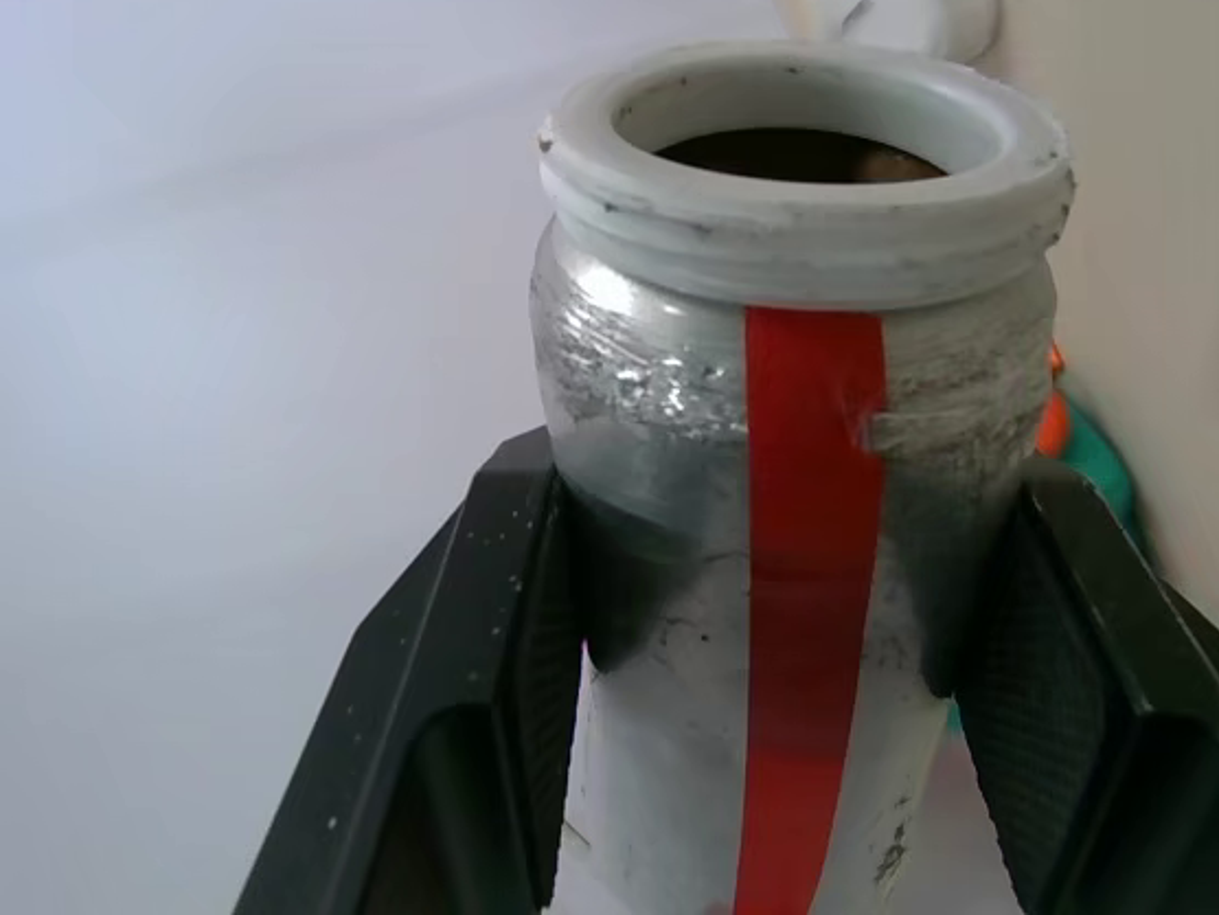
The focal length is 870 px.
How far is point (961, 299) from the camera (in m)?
0.06
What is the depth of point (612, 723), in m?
0.09
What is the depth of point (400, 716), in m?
0.06
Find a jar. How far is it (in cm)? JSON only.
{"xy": [669, 277], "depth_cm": 5.9}
